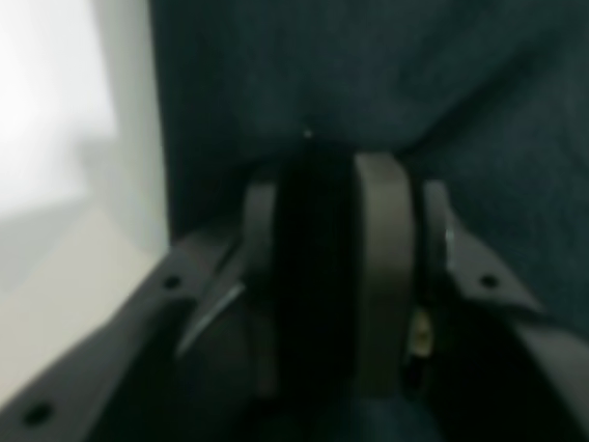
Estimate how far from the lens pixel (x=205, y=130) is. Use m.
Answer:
0.109 m
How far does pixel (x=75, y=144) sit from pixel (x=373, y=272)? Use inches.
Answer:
2.6 in
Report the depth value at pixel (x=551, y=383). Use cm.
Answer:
6.2 cm
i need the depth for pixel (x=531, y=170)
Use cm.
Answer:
13.4 cm
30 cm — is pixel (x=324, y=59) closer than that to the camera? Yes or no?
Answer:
yes
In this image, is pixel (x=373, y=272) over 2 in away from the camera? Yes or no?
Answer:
yes
